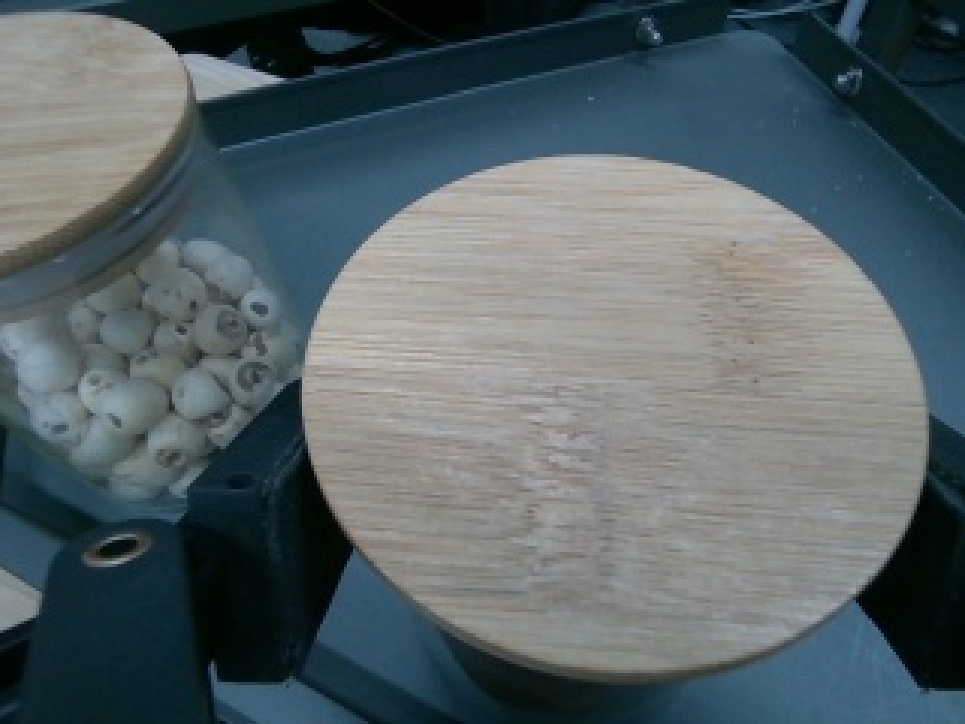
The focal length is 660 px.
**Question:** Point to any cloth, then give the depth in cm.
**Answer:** Not visible.

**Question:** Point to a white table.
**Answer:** No white table in view.

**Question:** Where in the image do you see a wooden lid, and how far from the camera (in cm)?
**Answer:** x=616, y=408, 6.5 centimeters

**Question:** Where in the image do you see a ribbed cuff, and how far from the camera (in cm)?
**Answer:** Not in frame.

